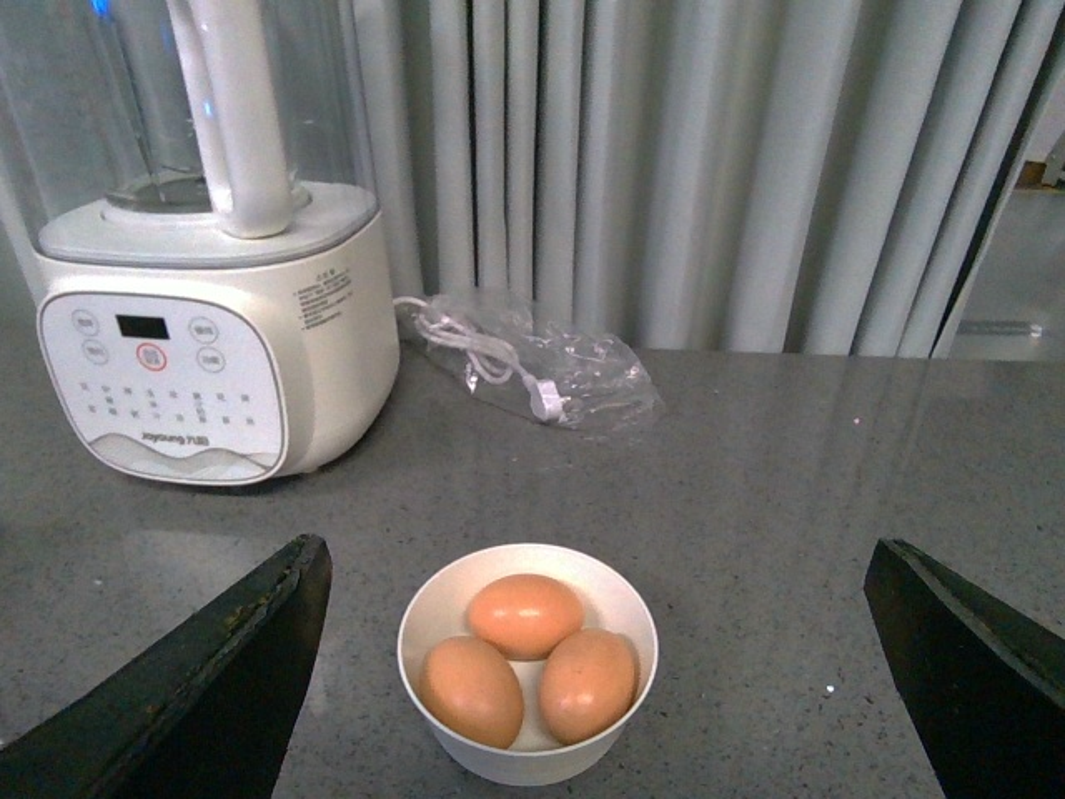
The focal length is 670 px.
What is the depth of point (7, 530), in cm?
42.2
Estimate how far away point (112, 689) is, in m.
0.07
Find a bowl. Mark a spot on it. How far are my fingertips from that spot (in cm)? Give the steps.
Where the fingertips would meet: pixel (585, 557), depth ≈ 10.0 cm
Bowl: pixel (538, 761), depth ≈ 25.7 cm
Ahead = object depth − fingertip depth = 25.7 − 10.0 = 15.7 cm
Right of the fingertips ≈ -0.6 cm
Down from the fingertips ≈ 11.6 cm
Total distance = √(ahead² + right² + down²) = √(15.7² + (-0.6)² + 11.6²) = 19.5 cm
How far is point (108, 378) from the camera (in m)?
0.40
